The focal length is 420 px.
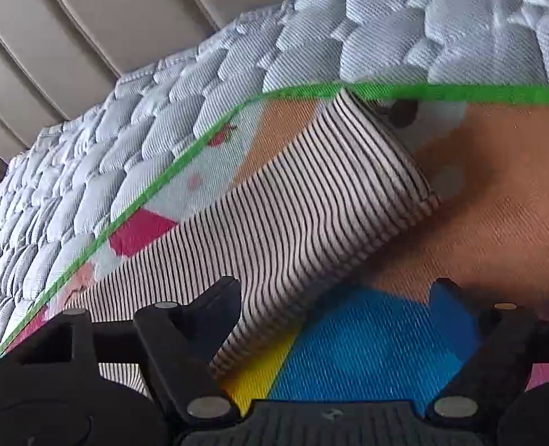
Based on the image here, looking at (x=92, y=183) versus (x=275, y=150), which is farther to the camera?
(x=92, y=183)

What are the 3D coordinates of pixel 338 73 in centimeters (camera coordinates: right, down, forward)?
(4.1, -9.8, 26.1)

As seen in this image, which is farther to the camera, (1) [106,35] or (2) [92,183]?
(1) [106,35]

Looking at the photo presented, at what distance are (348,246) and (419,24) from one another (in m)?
0.17

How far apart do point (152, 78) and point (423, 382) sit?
1.560 feet

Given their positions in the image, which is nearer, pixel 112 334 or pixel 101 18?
pixel 112 334

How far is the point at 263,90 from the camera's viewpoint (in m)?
0.32

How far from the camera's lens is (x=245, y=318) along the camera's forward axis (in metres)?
0.18

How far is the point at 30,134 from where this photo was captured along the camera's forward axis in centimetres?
72.3

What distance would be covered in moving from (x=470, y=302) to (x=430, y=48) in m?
0.17

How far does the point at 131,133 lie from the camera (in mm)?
418

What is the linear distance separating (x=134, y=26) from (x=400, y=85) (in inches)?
15.95

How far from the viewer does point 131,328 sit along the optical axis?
9.9 cm

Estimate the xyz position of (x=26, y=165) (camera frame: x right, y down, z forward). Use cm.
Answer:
(-45.1, -9.1, 65.8)

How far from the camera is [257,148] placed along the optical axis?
257 millimetres

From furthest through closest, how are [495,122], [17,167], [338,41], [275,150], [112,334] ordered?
[17,167] → [338,41] → [275,150] → [495,122] → [112,334]

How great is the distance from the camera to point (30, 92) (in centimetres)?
62.2

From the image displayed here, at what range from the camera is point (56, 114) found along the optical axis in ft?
2.15

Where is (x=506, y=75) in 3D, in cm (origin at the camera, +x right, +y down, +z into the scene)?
(11.3, -7.2, 17.5)

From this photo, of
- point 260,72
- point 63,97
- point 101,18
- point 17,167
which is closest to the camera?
point 260,72

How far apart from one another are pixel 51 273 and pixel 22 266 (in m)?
0.09

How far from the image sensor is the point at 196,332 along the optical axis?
116 millimetres

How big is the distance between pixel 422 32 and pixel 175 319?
8.92 inches
